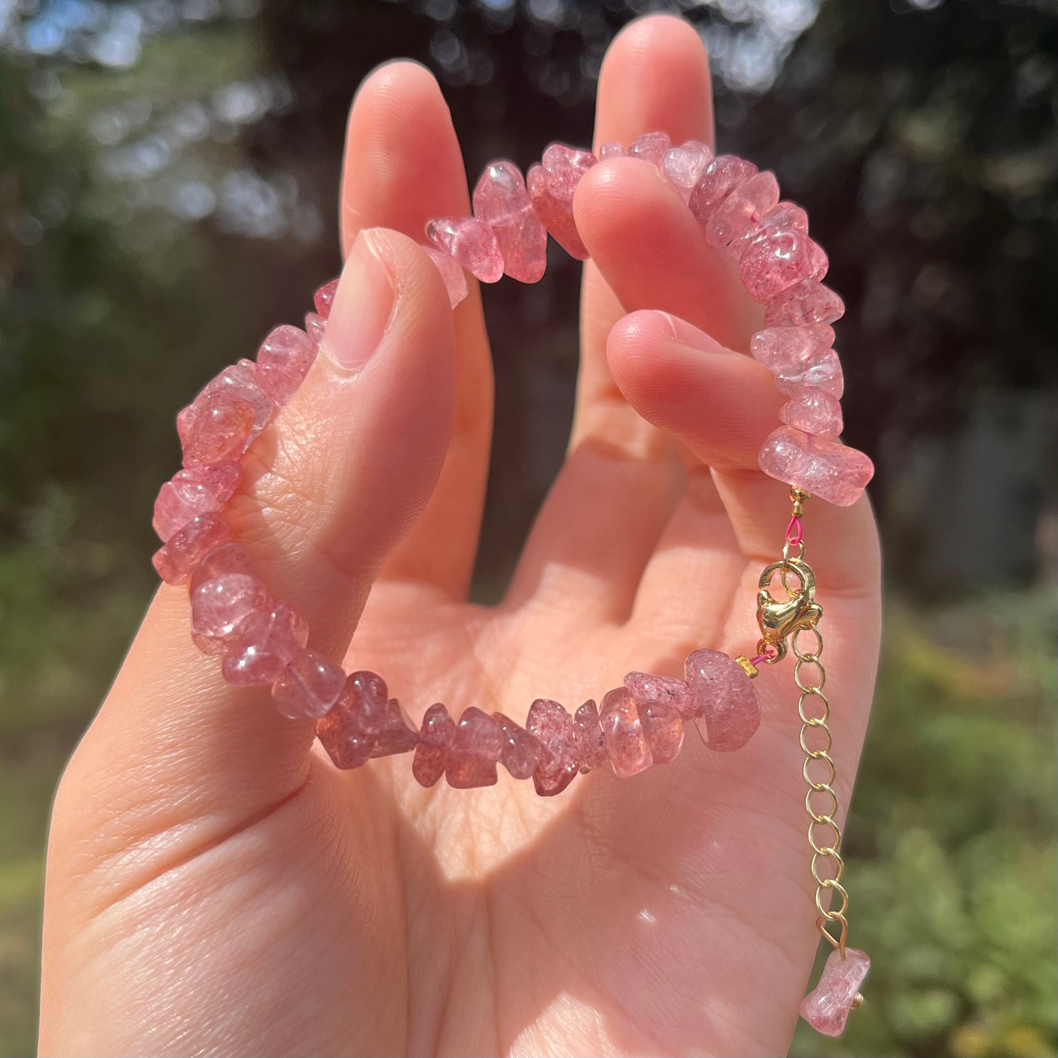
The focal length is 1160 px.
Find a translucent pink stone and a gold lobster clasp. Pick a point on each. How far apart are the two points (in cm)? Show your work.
Translucent pink stone: at (512, 220), depth ≈ 13.4 cm
Gold lobster clasp: at (785, 608), depth ≈ 11.9 cm
Offset across the image ≈ 5.2 cm
Depth offset = 13.4 − 11.9 = 1.5 cm
Straight-line distance = √(offset across the image² + depth offset²) = √(5.2² + 1.5²) = 5.4 cm
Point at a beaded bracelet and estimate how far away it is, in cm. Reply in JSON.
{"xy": [642, 697], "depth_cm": 11.7}
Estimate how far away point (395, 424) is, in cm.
10.3
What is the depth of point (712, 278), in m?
0.13
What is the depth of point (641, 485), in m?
0.15
